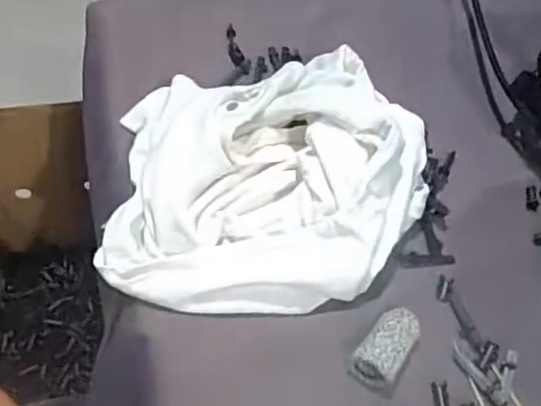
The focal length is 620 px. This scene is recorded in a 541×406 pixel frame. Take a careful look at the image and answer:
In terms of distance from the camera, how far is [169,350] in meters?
0.393

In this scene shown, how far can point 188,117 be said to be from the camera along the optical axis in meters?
0.412

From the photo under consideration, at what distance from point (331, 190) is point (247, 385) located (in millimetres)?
134

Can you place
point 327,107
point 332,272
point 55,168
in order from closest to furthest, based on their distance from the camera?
point 332,272
point 327,107
point 55,168

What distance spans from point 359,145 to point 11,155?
23.16 inches

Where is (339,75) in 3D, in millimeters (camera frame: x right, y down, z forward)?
(48, -87, 417)

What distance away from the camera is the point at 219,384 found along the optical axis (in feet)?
1.307

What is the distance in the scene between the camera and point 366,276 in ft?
1.190

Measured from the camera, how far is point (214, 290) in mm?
372

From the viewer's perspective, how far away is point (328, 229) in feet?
1.203

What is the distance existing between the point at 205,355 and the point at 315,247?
0.327ft

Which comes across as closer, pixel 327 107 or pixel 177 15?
pixel 327 107

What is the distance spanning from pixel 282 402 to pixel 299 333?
0.151ft

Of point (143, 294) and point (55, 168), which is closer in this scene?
point (143, 294)

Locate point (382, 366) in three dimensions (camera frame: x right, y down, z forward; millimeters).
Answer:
(62, 89, 340)

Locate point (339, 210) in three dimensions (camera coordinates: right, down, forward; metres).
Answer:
(0.041, 0.004, 0.365)

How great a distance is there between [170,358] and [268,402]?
0.067 metres

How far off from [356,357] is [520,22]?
40.7 centimetres

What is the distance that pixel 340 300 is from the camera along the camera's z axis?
0.371 m

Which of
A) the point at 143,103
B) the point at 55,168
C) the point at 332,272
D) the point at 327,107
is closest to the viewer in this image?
the point at 332,272

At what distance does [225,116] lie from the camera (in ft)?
1.313

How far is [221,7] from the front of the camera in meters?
0.570

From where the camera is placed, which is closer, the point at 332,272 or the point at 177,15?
the point at 332,272
